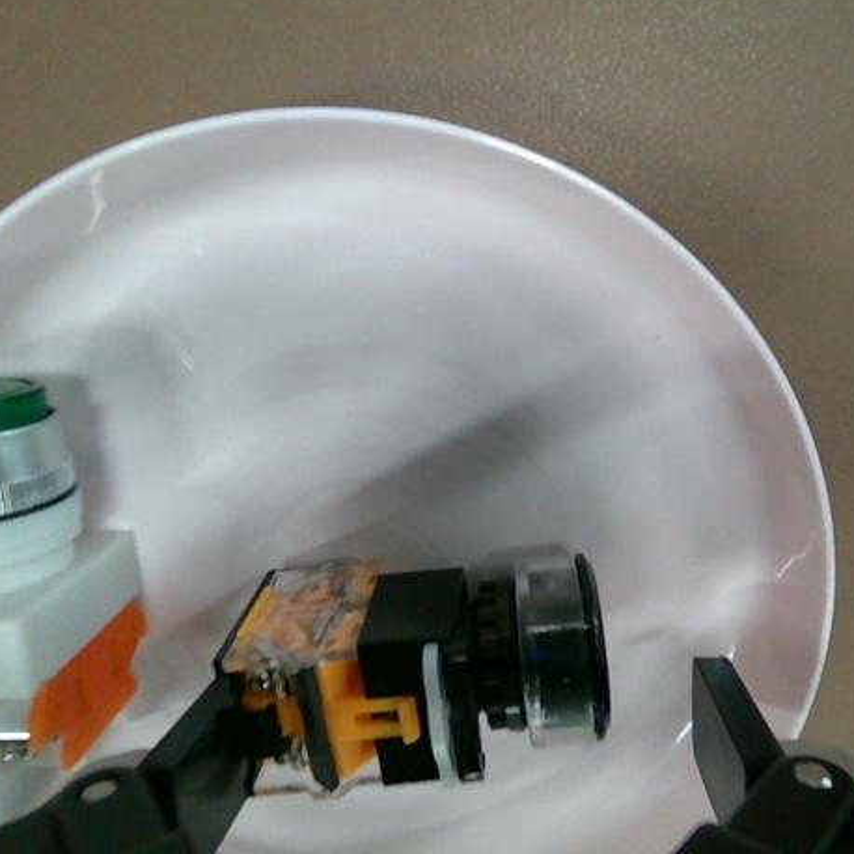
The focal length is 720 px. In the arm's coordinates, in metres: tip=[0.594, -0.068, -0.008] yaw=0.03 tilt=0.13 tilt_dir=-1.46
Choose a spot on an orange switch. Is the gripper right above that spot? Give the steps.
Orange switch: pixel (414, 670)
Spot straight below the gripper: (478, 672)
Error right in the picture ≈ -0.008 m
Error up in the picture ≈ 0.025 m
Picture right, in the arm's axes = (cos(yaw), sin(yaw)) = (cos(0.03), sin(0.03)) = (1.000, 0.030)
Picture up, in the arm's axes = (-sin(yaw), cos(yaw)) = (-0.030, 1.000)
Move = error right · picture right + error up · picture up = -0.008 · (1.000, 0.030) + 0.025 · (-0.030, 1.000) = (-0.009, 0.025) m
New position = tip + move = (0.594, -0.068) + (-0.009, 0.025) = (0.585, -0.043) m
Distance to move = √((-0.009)² + 0.025²) = 0.027 m
Lined up (within 0.02 m)? 0.027 ≥ 0.02, so no
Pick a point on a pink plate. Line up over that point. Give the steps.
Pink plate: pixel (485, 330)
Spot straight below the gripper: (478, 672)
Error right in the picture ≈ 0.004 m
Error up in the picture ≈ 0.078 m
Picture right, in the arm's axes = (cos(yaw), sin(yaw)) = (cos(0.03), sin(0.03)) = (1.000, 0.030)
Picture up, in the arm's axes = (-sin(yaw), cos(yaw)) = (-0.030, 1.000)
Move = error right · picture right + error up · picture up = 0.004 · (1.000, 0.030) + 0.078 · (-0.030, 1.000) = (0.002, 0.078) m
New position = tip + move = (0.594, -0.068) + (0.002, 0.078) = (0.596, 0.010) m
Distance to move = √(0.002² + 0.078²) = 0.078 m
Lined up to begin with (within 0.02 m)? 0.078 ≥ 0.02, so no
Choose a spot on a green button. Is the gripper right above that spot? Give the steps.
Green button: pixel (0, 500)
Spot straight below the gripper: (478, 672)
Error right in the picture ≈ -0.076 m
Error up in the picture ≈ 0.054 m
Picture right, in the arm's axes = (cos(yaw), sin(yaw)) = (cos(0.03), sin(0.03)) = (1.000, 0.030)
Picture up, in the arm's axes = (-sin(yaw), cos(yaw)) = (-0.030, 1.000)
Move = error right · picture right + error up · picture up = -0.076 · (1.000, 0.030) + 0.054 · (-0.030, 1.000) = (-0.078, 0.052) m
New position = tip + move = (0.594, -0.068) + (-0.078, 0.052) = (0.516, -0.016) m
Distance to move = √((-0.078)² + 0.052²) = 0.094 m
Lined up (within 0.02 m)? 0.094 ≥ 0.02, so no
